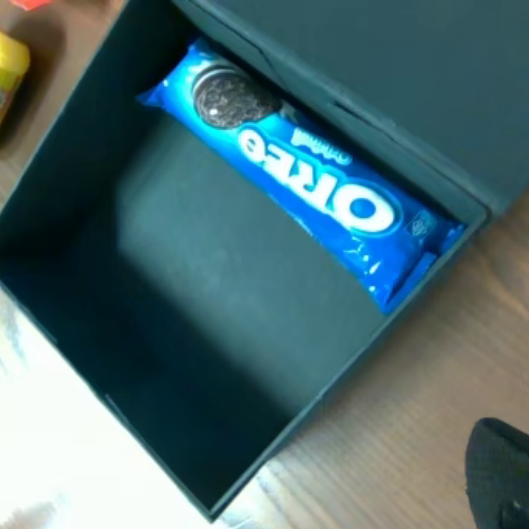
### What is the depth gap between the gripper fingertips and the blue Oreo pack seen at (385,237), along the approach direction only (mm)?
Close to 153 millimeters.

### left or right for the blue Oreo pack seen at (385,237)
From what I can see, right.

